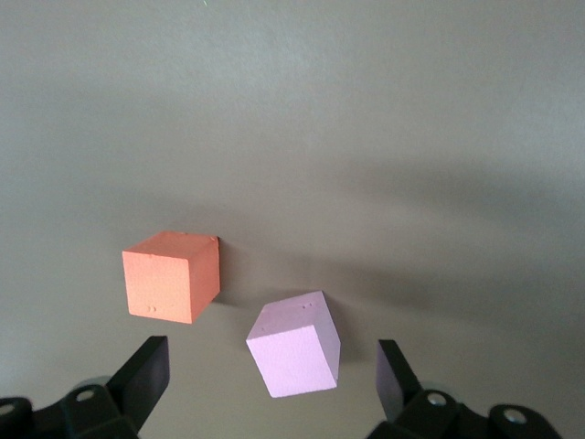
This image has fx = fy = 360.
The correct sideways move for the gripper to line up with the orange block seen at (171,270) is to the left.
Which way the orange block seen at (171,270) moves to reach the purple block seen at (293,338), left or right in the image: right.
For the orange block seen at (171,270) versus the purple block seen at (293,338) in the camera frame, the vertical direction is up.
